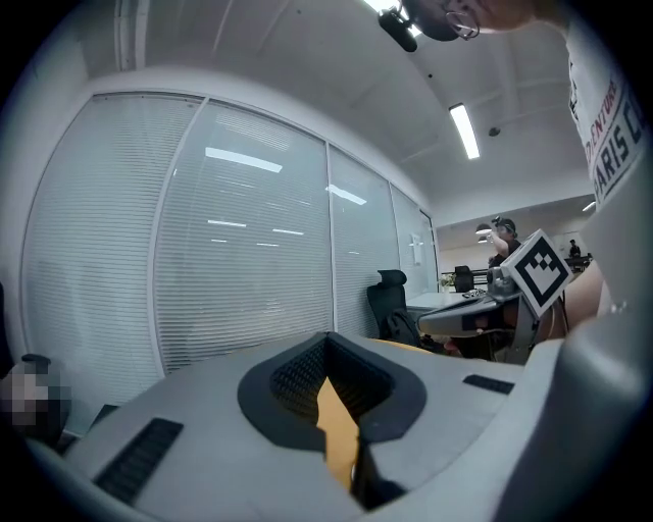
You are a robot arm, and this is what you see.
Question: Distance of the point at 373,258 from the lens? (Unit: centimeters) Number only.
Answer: 145.7

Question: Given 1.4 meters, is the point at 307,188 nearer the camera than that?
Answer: yes

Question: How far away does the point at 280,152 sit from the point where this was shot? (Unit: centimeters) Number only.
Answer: 96.7

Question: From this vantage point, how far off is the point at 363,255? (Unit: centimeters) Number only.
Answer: 136.1

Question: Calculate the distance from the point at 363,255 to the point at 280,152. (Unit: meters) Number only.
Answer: 1.080

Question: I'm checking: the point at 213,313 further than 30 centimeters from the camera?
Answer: yes

